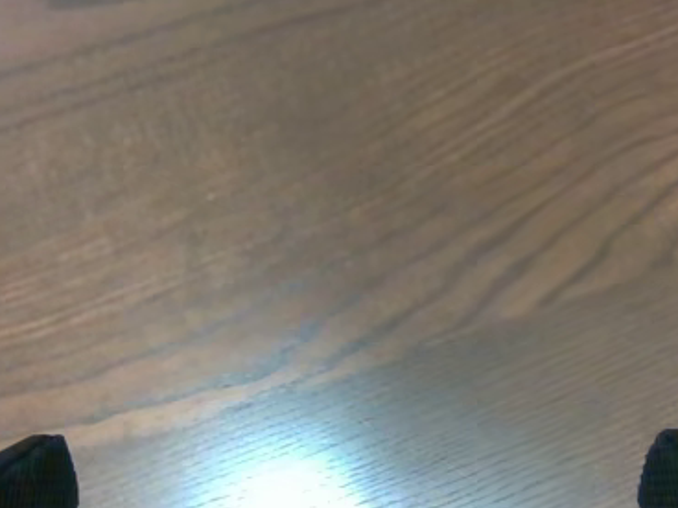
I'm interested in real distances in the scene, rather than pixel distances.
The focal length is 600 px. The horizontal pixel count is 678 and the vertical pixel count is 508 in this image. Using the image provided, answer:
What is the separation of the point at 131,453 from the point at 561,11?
1.145ft

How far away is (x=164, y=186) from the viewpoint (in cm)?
34.2

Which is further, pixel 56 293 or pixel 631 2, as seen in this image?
pixel 56 293

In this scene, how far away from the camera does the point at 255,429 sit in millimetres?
345

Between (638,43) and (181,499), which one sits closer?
(638,43)

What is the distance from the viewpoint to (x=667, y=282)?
0.325 meters

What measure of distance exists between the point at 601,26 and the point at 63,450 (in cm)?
33.2

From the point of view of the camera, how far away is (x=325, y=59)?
33.2cm

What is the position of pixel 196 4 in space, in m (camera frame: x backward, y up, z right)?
(-0.336, 0.139, -0.079)

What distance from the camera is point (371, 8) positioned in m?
0.329

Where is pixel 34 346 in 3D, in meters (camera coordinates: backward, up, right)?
(-0.352, -0.055, -0.178)

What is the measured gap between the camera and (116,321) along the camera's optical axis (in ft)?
1.141

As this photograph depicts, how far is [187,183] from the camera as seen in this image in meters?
0.341

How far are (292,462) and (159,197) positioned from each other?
0.170 metres

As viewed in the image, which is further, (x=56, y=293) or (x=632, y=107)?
(x=56, y=293)

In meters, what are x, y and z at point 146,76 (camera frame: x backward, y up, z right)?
(-0.340, 0.100, -0.108)

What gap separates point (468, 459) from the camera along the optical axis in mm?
338

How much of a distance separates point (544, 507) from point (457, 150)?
20.9 cm

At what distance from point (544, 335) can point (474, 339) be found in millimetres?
39

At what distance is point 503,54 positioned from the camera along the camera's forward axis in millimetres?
326

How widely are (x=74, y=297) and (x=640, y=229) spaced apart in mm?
323
